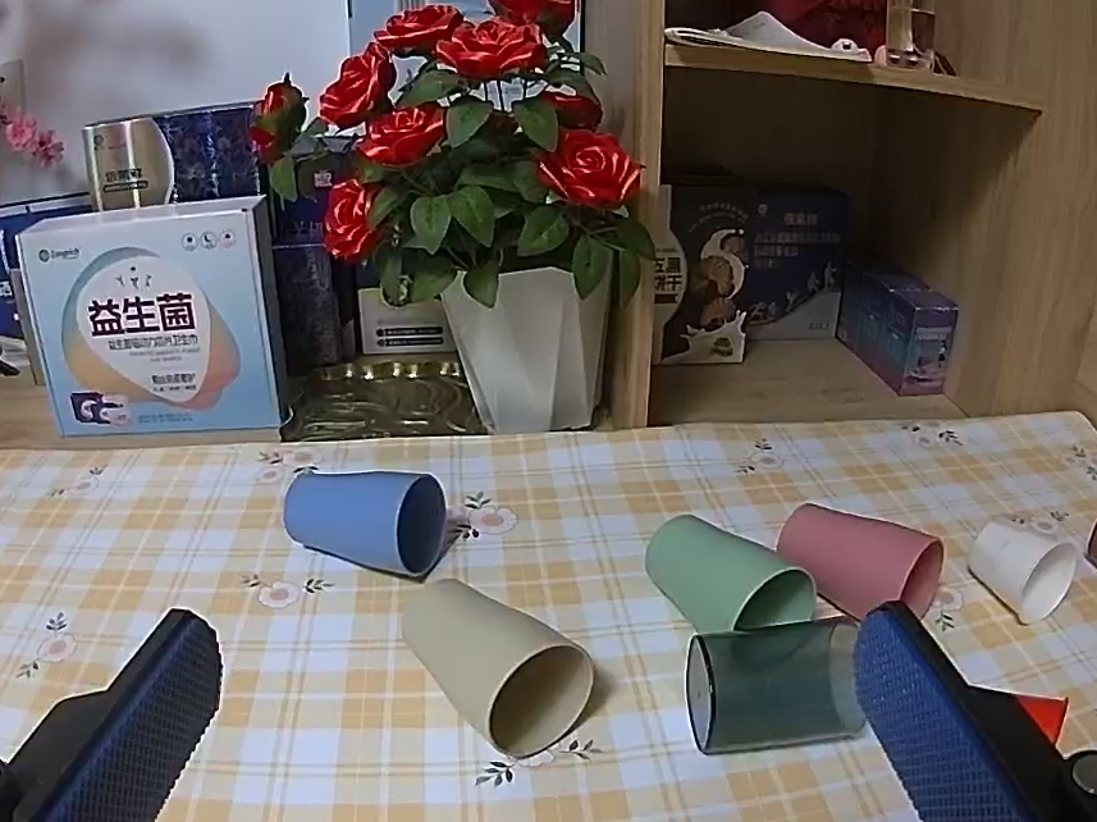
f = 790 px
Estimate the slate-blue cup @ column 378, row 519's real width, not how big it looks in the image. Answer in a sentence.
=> The slate-blue cup @ column 378, row 519 is roughly 6.5 centimetres across.
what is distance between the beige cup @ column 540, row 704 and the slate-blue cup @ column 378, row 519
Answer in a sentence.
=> Going straight from the beige cup @ column 540, row 704 to the slate-blue cup @ column 378, row 519 covers 16.7 centimetres.
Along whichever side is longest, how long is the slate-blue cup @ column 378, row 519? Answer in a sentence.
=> The overall length of the slate-blue cup @ column 378, row 519 works out to 11.8 centimetres.
